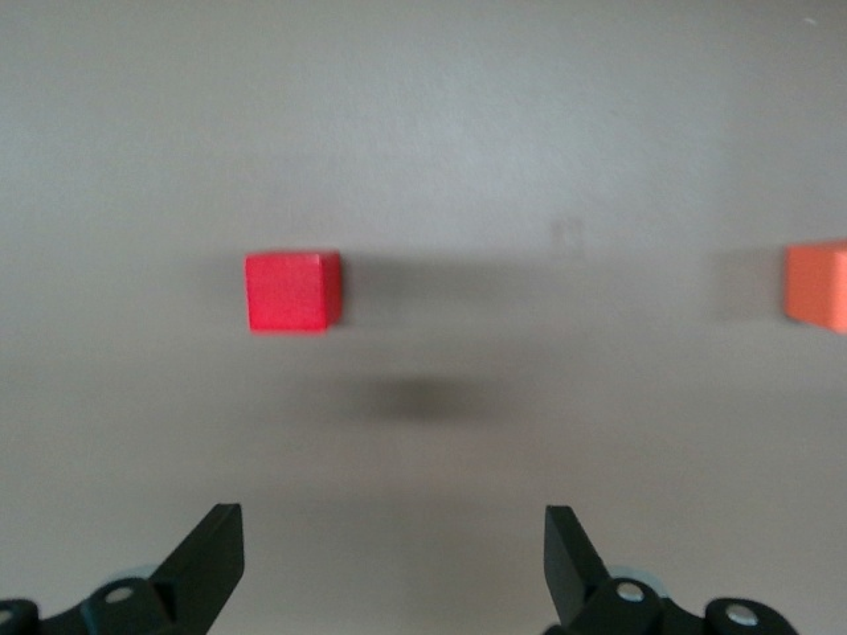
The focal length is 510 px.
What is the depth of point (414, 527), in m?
0.406
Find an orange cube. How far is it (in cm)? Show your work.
Position in the image: (815, 265)
Opposite edges: (815, 244), (815, 324)
Span in the image = 324 − 244 = 80 px
True span ≈ 5.1 cm
Depth = focal length × true span / span in the image = 510 × 5.1 / 80 = 32.5 cm
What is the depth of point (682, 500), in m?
0.392
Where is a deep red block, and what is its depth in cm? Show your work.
Position in the image: (293, 285)
Opposite edges: (293, 252), (293, 332)
Span in the image = 332 − 252 = 80 px
True span ≈ 5.0 cm
Depth = focal length × true span / span in the image = 510 × 5.0 / 80 = 31.9 cm
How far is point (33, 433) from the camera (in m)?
0.398
